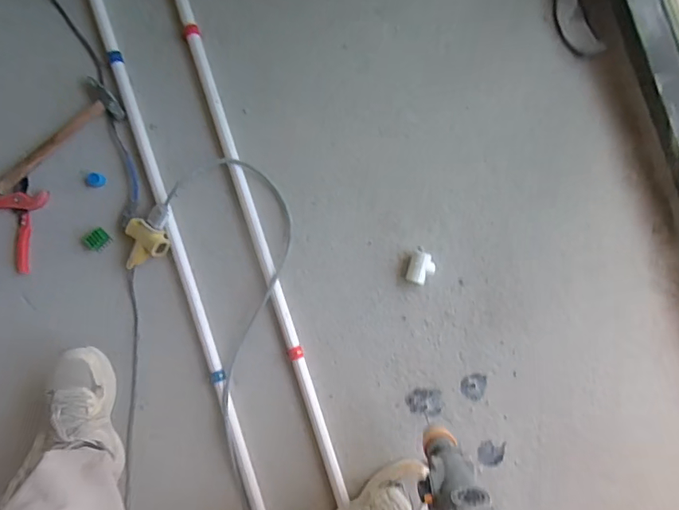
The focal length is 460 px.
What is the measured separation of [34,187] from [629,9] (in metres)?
1.184

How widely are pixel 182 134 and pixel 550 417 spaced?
0.910m

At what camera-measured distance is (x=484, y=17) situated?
0.919 metres

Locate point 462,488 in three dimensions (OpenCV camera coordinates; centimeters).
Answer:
(15.5, 29.4, 58.4)

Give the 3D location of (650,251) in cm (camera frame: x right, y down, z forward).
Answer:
(59.3, -0.7, 88.5)

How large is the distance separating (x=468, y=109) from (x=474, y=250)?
27.6 centimetres

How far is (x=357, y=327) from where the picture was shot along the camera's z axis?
0.926 meters

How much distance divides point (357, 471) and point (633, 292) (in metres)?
0.622

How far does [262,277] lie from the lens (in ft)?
2.984

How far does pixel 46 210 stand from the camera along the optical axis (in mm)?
952

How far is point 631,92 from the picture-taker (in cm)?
86.5

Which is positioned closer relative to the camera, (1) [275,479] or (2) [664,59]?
(2) [664,59]

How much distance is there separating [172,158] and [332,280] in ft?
1.322

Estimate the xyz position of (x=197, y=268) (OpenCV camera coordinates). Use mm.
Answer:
(-285, 28, 933)

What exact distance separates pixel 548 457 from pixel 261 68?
94.9cm

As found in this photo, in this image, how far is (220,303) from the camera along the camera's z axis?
929 mm

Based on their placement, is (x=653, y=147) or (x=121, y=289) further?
(x=121, y=289)

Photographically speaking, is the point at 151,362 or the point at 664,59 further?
the point at 151,362

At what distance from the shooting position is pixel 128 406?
3.140 feet

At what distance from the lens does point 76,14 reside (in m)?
0.952

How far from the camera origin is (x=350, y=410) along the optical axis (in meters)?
0.913
